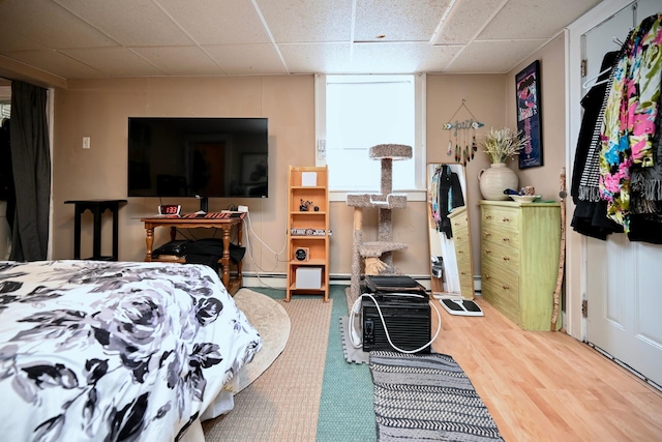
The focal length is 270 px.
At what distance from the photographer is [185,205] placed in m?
2.81

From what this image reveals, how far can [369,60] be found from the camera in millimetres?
2479

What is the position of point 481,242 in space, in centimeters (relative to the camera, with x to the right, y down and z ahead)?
(146, 21, 263)

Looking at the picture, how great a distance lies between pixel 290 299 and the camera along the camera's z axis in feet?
8.18

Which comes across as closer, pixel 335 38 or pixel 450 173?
pixel 335 38

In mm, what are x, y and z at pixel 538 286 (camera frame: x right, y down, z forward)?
(1497, 470, 1965)

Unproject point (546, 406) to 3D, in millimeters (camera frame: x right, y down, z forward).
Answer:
(968, 831, 1222)

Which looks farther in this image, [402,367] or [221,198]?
[221,198]

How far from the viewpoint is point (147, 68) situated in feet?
8.63

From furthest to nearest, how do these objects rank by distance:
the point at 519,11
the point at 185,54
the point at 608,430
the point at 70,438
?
the point at 185,54, the point at 519,11, the point at 608,430, the point at 70,438

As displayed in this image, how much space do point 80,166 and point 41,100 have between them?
70 centimetres

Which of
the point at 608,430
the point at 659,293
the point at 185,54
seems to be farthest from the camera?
the point at 185,54

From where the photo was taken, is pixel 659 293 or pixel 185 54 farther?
pixel 185 54

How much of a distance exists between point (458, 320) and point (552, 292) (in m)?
0.67

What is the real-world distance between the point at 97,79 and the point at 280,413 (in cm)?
357

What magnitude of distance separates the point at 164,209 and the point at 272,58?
1.69 meters

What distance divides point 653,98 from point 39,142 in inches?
182

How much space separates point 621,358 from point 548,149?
1463 millimetres

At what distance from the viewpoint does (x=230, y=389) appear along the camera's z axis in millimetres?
1108

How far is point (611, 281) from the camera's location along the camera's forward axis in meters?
1.62

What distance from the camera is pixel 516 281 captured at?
2.03 m

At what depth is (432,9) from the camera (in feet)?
5.97

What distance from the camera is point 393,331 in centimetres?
164
